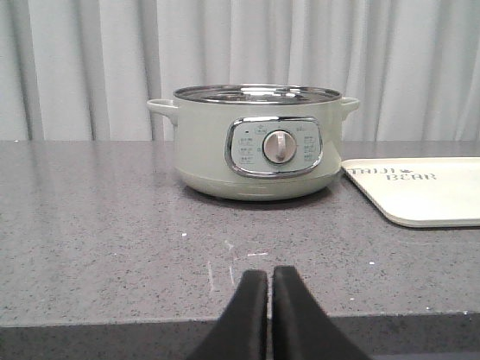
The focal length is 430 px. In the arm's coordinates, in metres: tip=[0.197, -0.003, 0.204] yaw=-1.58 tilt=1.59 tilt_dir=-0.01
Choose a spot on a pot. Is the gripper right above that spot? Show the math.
Pot: at (258, 143)
Going straight down, the gripper lands: below the image
Error right in the image ≈ -0.004 m
Error up in the image ≈ 0.393 m
Image right, in the arm's axes = (cos(yaw), sin(yaw)) = (cos(-1.58), sin(-1.58)) = (-0.009, -1.000)
Image up, in the arm's axes = (-sin(yaw), cos(yaw)) = (1.000, -0.009)
Move = error right × image right + error up × image up = -0.004 × (-0.009, -1.000) + 0.393 × (1.000, -0.009) = (0.393, 0.000) m
Goal = tip + move = (0.197, -0.003) + (0.393, 0.000) = (0.590, -0.003) m
Distance to move = √(0.393² + 0.000²) = 0.393 m
Lined up (within 0.02 m)? 0.393 ≥ 0.02, so no
